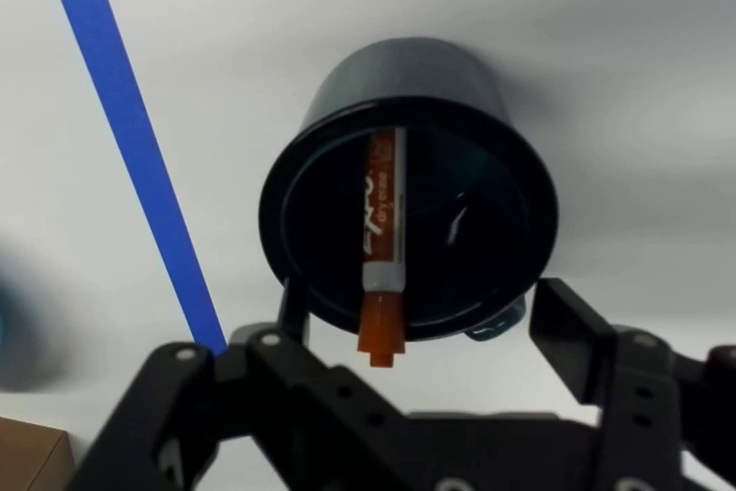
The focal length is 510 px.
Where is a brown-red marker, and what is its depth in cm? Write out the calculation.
Pixel: (384, 214)
Opposite edges: (363, 247), (405, 248)
Span in pixels = √((405 - 363)² + (248 - 247)²) = 42 px
Physical span ≈ 1.6 cm
Distance from the camera = focal length × physical span / span in pixels = 510 × 1.6 / 42 = 19.4 cm
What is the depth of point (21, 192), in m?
0.30
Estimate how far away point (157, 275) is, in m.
0.33
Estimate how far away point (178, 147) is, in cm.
27.3
